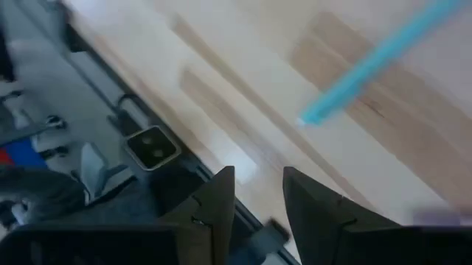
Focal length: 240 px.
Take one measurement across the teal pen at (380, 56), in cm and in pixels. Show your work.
Actual size ≈ 1.1 cm
Endpoints: (374, 49), (387, 65)
Size in the image = √((387 - 374)² + (65 - 49)²) = 21 px
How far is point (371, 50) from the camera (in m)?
0.130
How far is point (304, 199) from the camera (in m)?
0.080
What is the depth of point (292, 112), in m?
0.173
